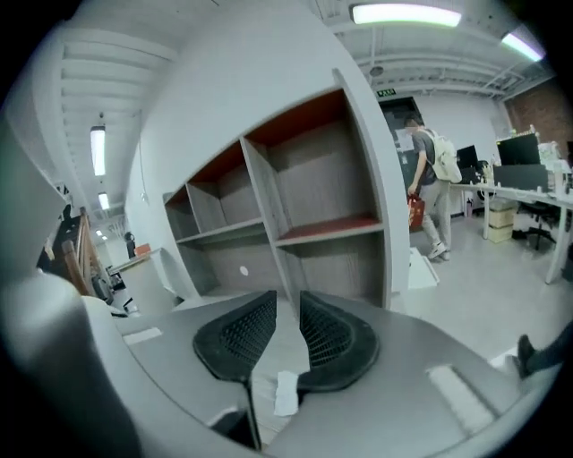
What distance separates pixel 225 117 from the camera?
0.419 m

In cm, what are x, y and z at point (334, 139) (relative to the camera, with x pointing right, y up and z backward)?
(12.2, 23.0, -31.4)

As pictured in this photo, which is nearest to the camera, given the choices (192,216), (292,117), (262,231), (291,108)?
(291,108)

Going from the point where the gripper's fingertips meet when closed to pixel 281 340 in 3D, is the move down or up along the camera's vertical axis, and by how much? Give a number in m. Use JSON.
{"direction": "down", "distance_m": 0.270}

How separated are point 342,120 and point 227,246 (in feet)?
2.096

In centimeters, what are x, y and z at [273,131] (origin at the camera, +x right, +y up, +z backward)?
(-3.8, 23.9, -29.7)

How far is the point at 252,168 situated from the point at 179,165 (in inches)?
26.25

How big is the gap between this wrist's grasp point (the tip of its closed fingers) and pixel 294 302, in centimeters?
31.1

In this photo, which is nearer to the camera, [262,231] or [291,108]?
[291,108]

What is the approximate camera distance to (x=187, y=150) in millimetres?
557

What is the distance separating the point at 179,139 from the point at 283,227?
813 mm

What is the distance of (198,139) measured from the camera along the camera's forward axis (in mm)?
506

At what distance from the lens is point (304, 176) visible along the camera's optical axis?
37.5 centimetres

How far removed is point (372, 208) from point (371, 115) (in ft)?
0.807

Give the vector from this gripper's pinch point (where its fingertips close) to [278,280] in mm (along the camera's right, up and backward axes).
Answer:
(-31, -162, -404)

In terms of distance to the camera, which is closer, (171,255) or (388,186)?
(388,186)

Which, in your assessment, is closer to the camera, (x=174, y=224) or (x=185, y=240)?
(x=185, y=240)

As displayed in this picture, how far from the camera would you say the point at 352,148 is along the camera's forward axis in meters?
0.303

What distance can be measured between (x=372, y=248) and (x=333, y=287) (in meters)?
0.188

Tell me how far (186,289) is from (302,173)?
1518 mm

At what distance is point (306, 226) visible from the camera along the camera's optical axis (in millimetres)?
387

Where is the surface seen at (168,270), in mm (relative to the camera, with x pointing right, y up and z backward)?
(-1369, -510, -1204)

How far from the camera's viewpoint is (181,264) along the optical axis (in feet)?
3.183

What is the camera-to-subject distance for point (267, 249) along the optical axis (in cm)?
49.3

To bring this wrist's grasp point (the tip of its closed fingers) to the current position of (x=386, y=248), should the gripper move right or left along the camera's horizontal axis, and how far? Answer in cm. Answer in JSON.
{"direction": "right", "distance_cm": 19.8}

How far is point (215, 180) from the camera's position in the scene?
0.513m

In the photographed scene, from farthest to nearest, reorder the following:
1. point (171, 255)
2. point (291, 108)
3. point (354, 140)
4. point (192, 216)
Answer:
point (171, 255)
point (192, 216)
point (354, 140)
point (291, 108)
